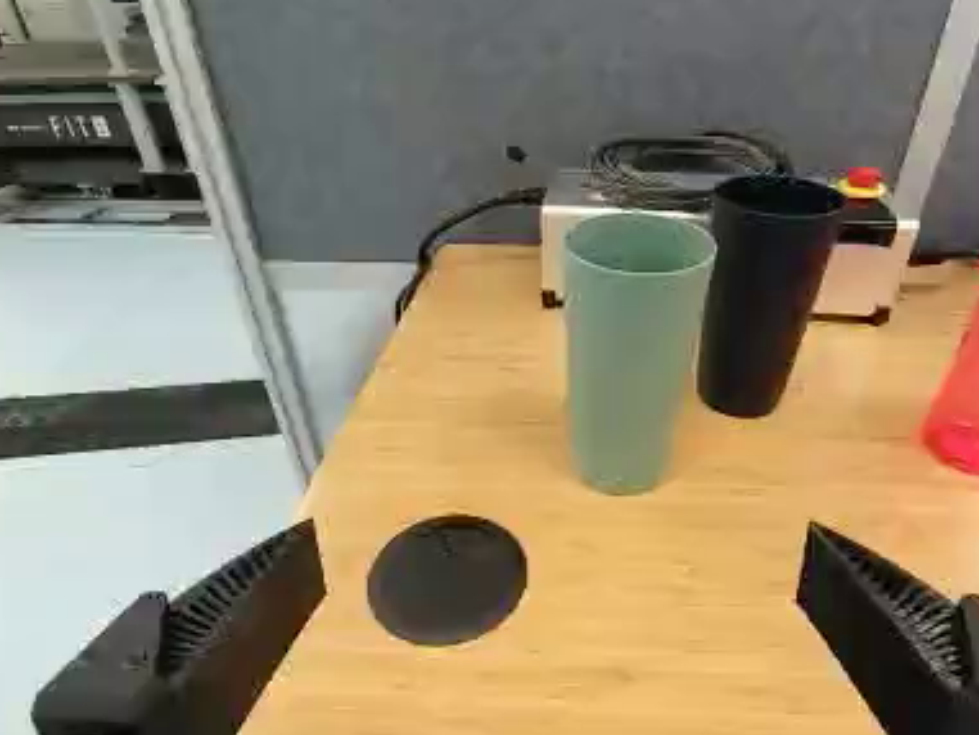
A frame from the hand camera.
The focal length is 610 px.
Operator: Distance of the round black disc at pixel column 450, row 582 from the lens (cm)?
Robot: 36.2 cm
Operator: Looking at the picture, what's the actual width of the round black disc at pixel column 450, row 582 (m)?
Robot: 0.094 m
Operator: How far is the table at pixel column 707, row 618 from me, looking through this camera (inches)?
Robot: 13.5 in
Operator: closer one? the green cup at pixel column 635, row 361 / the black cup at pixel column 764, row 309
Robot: the green cup
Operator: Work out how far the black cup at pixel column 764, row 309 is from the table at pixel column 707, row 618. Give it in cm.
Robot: 21.0 cm
